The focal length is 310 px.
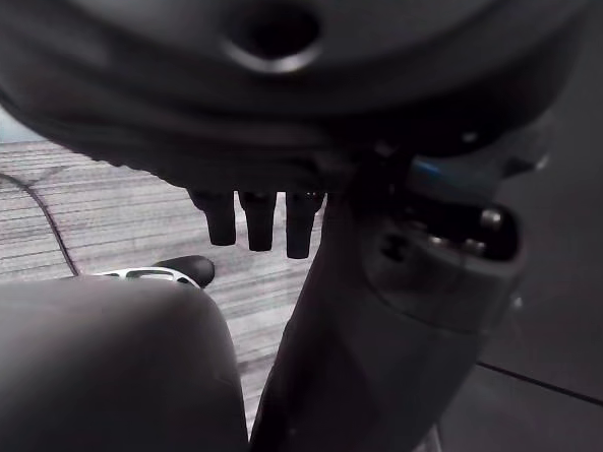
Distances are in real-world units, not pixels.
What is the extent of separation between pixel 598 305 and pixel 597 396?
8.8 centimetres

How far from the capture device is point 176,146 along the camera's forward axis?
54mm

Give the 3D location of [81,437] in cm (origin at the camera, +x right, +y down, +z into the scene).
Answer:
(-4.5, 4.3, 5.9)

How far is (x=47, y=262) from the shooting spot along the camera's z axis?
1.620 ft

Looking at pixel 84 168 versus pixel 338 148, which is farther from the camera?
pixel 84 168

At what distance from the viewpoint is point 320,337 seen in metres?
0.060

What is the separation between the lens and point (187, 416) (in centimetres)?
7.8

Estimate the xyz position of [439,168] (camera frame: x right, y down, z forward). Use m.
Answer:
(0.021, -0.009, 0.048)

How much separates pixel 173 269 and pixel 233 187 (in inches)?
19.41

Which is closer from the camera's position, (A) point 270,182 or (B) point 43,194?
(A) point 270,182

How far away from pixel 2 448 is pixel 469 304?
0.072 meters

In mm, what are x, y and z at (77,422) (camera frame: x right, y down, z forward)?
(-47, 41, 61)

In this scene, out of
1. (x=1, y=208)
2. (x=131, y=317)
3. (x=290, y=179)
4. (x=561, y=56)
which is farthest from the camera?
(x=1, y=208)

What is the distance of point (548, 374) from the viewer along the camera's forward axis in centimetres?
30.7

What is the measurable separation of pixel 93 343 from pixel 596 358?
37.3 cm

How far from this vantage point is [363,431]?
0.199 feet

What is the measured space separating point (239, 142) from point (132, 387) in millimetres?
52

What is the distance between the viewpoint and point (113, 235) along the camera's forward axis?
20.71 inches

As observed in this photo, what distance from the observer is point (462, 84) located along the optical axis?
0.134 feet

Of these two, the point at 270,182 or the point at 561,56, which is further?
the point at 270,182

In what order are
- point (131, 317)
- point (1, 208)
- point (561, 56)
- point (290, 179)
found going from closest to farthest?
point (561, 56) → point (290, 179) → point (131, 317) → point (1, 208)

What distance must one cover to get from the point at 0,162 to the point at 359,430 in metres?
0.692

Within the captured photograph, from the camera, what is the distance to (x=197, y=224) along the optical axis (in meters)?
0.569
